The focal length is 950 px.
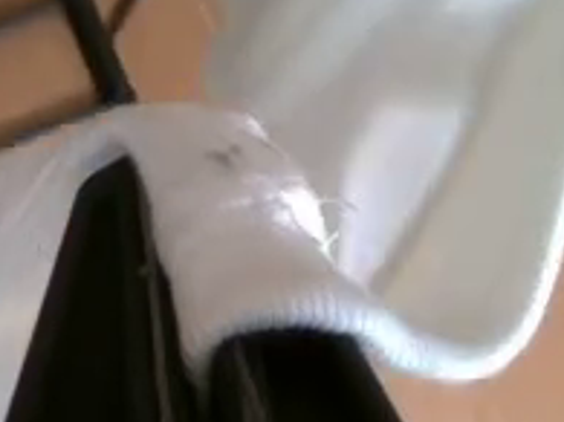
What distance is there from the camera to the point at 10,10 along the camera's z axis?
1.322 metres

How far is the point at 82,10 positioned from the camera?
1.342 m

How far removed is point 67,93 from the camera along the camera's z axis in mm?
1339

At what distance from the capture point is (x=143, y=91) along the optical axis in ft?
4.515
